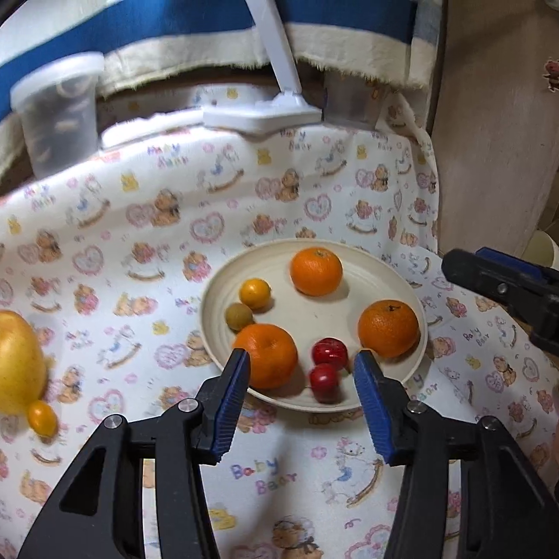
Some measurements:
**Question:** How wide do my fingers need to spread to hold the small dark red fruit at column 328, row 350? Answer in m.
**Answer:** 0.019 meters

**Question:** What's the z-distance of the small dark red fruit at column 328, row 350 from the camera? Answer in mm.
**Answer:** 186 millimeters

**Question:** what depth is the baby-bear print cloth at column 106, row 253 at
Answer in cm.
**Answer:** 20.8 centimeters

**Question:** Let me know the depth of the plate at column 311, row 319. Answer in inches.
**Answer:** 9.3 inches

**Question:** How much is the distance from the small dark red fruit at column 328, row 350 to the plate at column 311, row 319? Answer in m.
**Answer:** 0.052 meters

